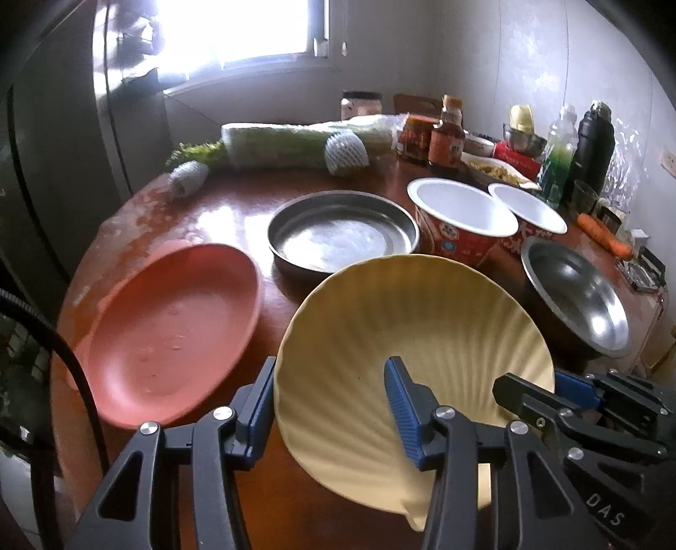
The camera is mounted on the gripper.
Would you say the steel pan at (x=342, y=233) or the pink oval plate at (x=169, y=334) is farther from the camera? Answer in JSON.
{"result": "steel pan"}
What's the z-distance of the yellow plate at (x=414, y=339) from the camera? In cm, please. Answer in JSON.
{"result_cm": 14.6}
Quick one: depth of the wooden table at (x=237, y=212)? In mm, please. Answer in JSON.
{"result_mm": 293}
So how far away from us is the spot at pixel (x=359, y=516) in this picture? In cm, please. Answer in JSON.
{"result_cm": 9.3}
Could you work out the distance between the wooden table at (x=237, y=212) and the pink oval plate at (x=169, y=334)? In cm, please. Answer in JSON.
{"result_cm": 18.8}
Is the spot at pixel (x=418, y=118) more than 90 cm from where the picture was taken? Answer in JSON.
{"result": false}
